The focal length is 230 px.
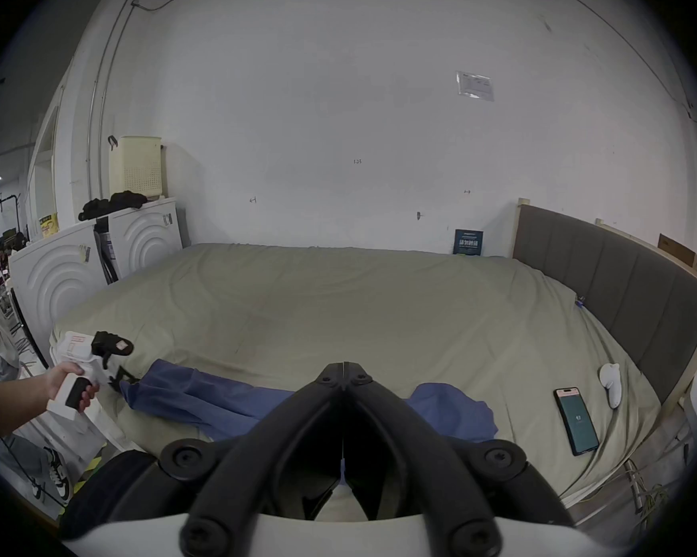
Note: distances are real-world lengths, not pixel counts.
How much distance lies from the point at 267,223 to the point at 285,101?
0.76 meters

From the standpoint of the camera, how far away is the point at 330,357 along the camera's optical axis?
0.46 metres

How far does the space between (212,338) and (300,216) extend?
938 millimetres

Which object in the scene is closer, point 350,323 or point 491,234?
point 350,323

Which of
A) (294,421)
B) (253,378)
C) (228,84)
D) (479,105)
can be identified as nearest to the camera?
(294,421)

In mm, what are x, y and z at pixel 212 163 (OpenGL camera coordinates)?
(-901, 759, -1195)

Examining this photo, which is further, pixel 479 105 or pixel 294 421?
pixel 479 105

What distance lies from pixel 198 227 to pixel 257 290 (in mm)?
1114

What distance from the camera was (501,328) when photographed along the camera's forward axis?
51.3cm

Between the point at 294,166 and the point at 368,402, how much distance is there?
131.5 centimetres

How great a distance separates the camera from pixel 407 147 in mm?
1043

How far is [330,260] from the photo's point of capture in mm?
1004

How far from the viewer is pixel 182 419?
0.27 meters

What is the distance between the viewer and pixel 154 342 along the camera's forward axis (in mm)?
436

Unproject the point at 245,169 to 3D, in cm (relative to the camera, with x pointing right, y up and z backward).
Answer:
(-62.8, 66.6, -119.2)

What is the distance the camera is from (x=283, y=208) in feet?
4.14

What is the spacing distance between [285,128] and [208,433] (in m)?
1.38

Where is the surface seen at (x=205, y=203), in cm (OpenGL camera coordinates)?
(-99.5, 51.3, -131.7)

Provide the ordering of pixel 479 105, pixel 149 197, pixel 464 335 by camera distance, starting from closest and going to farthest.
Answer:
pixel 464 335, pixel 479 105, pixel 149 197

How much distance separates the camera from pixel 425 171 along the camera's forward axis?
1080 mm

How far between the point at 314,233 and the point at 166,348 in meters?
1.01

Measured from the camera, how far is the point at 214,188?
4.147 feet

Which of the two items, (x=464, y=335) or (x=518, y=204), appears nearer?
(x=464, y=335)
